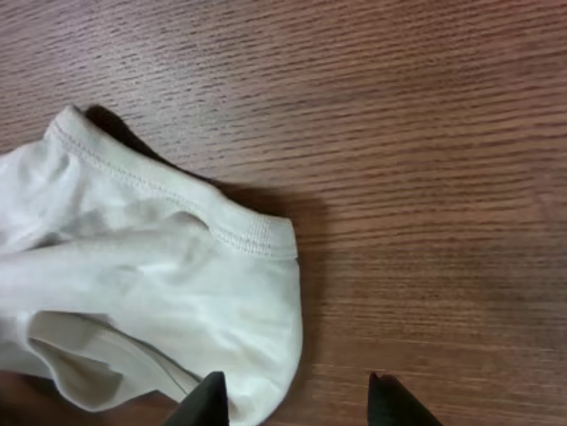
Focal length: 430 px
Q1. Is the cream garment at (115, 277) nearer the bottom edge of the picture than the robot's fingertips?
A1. No.

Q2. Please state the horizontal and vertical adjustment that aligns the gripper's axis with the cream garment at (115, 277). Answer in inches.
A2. It's 3.4 in to the left and 0.9 in down.

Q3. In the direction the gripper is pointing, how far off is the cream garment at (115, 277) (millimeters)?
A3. 91 mm ahead.

